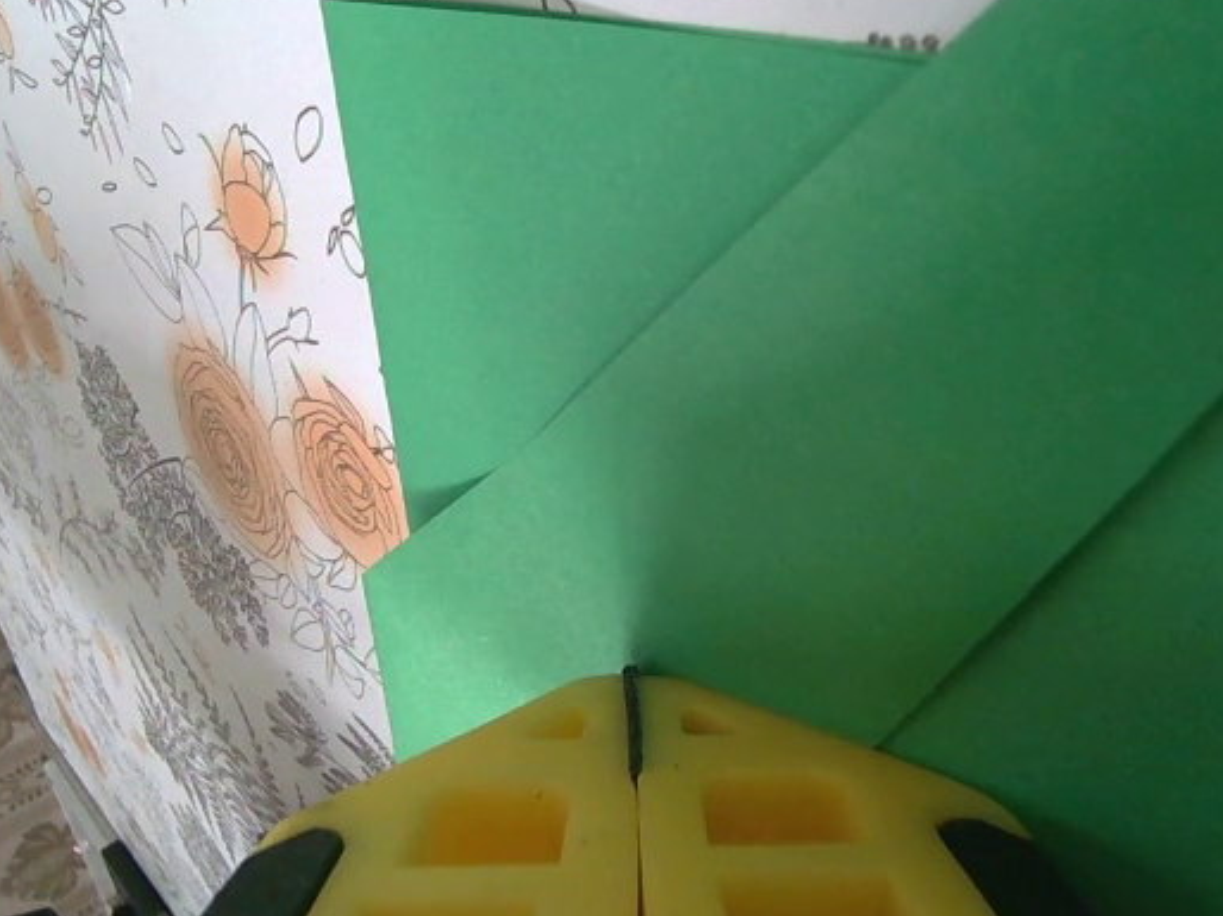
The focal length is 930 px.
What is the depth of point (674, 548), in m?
0.079
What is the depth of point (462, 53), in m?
0.077
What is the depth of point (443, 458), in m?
0.103
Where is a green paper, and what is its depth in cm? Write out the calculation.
Location: (914, 386)
Edges: (728, 251), (1034, 584)
Size in the image = √((1034 - 728)² + (584 - 251)²) = 452 px
Actual size ≈ 2.9 cm
Distance = focal length × actual size / size in the image = 930 × 2.9 / 452 = 6.0 cm
